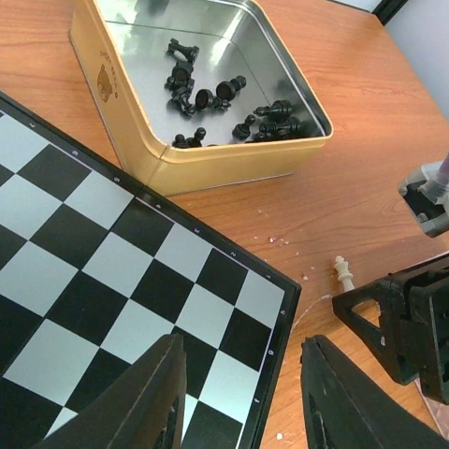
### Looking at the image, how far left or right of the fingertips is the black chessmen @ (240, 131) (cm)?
left: 0.3 centimetres

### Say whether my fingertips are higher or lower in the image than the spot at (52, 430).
higher

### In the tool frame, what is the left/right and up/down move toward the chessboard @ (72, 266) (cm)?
left: 9.8 centimetres, down: 3.7 centimetres

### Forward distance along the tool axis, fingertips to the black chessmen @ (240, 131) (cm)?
27.5 centimetres

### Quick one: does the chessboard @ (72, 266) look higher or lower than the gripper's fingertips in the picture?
higher

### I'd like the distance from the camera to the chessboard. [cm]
20.8 centimetres

